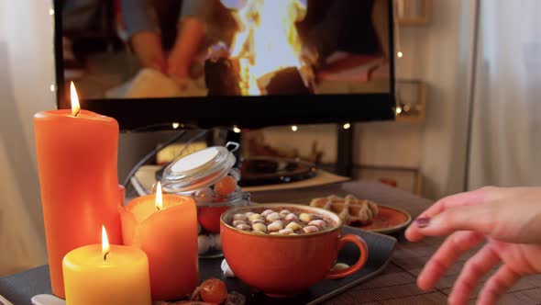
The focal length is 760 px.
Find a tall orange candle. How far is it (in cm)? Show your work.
Location: (76, 182)
Endpoints: (63, 296), (74, 88)
Apparent size = sqrt((74 - 63)**2 + (296 - 88)**2) = 208 px
Physical size ~ 20.1 cm
Distance from the camera = focal length * physical size / apparent size = 760 * 20.1 / 208 = 73.4 cm
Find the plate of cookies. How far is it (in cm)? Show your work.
Location: (365, 213)
Endpoints: (312, 200), (408, 223)
Apparent size = sqrt((408 - 312)**2 + (223 - 200)**2) = 99 px
Physical size ~ 12.7 cm
Distance from the camera = focal length * physical size / apparent size = 760 * 12.7 / 99 = 97.5 cm
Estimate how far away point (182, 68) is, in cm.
111.9
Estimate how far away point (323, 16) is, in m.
1.24
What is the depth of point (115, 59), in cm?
107.8
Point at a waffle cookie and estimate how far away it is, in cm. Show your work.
Location: (348, 208)
Endpoints: (312, 200), (377, 214)
Apparent size = sqrt((377 - 312)**2 + (214 - 200)**2) = 66 px
Physical size ~ 8.6 cm
Distance from the camera = focal length * physical size / apparent size = 760 * 8.6 / 66 = 99.0 cm
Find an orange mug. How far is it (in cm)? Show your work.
Location: (286, 252)
Endpoints: (222, 248), (367, 255)
Apparent size = sqrt((367 - 222)**2 + (255 - 248)**2) = 145 px
Physical size ~ 13.9 cm
Distance from the camera = focal length * physical size / apparent size = 760 * 13.9 / 145 = 72.9 cm
